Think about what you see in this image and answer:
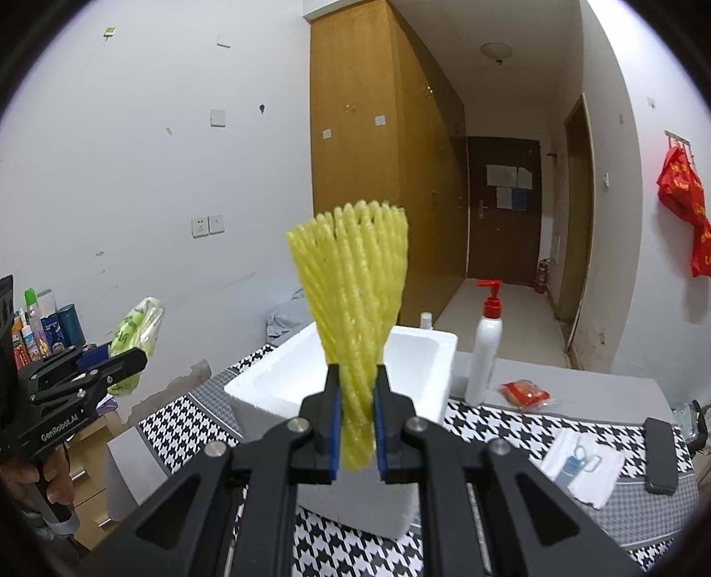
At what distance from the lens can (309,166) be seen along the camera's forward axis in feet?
5.051

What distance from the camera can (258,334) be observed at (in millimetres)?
1425

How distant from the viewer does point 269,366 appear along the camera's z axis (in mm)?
244

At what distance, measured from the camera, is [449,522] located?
0.130 feet

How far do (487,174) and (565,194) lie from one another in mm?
1301

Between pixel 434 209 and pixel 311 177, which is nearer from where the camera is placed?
pixel 311 177

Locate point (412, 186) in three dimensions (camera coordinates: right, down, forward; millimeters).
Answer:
(332, -686, 1487)

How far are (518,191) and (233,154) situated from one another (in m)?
3.397

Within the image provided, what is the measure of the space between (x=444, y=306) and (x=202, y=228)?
2304 mm

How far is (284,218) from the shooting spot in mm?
1455

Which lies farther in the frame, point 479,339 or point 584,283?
point 584,283

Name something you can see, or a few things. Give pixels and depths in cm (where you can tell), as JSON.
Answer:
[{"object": "red packet", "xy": [525, 393], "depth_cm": 36.0}, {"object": "foam box", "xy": [276, 391]}, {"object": "yellow foam net sleeve", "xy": [353, 284]}, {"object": "dark phone", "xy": [662, 457]}, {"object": "white pump bottle", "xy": [485, 355], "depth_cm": 35.1}]

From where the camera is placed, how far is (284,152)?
1340mm

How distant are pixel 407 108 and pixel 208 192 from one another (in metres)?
1.187

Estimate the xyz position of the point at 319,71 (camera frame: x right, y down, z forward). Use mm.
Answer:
(-235, -1493, 1276)

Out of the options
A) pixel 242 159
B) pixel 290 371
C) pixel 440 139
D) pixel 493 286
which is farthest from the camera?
pixel 440 139

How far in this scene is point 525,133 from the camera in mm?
2575

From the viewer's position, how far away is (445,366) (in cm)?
22.8
